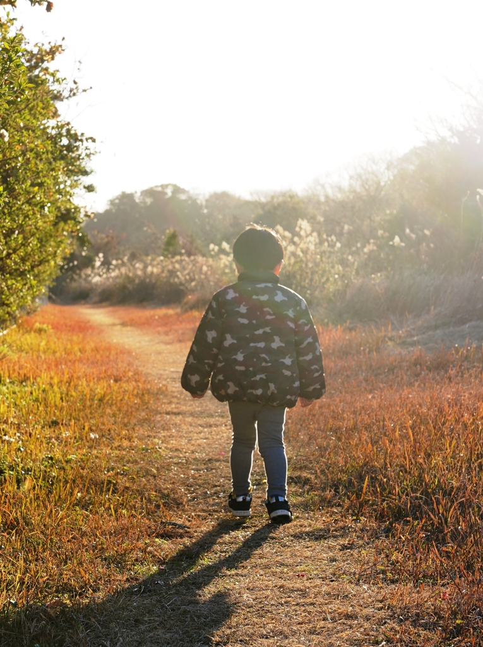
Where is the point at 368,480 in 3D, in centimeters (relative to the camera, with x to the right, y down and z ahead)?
(85, 106, 393)

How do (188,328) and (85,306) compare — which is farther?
(85,306)

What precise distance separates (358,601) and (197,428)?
3481mm

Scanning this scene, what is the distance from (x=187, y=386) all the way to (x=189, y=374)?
0.27ft

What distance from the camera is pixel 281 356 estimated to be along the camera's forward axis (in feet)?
11.7

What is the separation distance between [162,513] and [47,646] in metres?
1.43

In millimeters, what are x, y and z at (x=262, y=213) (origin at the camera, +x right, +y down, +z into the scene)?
(1173, -6022, 31906)

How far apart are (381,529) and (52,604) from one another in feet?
5.90

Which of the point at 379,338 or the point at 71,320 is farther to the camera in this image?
the point at 71,320

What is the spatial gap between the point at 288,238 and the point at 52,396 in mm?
10939

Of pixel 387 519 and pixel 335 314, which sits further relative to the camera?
pixel 335 314

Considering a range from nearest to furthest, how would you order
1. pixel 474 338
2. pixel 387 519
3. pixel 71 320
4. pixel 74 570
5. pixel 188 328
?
pixel 74 570, pixel 387 519, pixel 474 338, pixel 188 328, pixel 71 320

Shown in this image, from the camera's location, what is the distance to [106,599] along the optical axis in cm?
260

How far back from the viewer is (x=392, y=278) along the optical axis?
11297 millimetres

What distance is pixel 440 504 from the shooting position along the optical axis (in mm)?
3326

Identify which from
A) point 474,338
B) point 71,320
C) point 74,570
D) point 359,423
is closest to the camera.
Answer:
point 74,570

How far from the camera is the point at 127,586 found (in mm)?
2748

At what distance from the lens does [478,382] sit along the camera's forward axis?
19.1 ft

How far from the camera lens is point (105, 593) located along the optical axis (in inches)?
104

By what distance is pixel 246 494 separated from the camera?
11.9 feet

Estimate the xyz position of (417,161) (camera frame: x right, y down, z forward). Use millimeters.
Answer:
(4654, -4294, 15477)

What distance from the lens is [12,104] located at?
496 cm

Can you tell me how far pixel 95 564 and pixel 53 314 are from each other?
15850mm
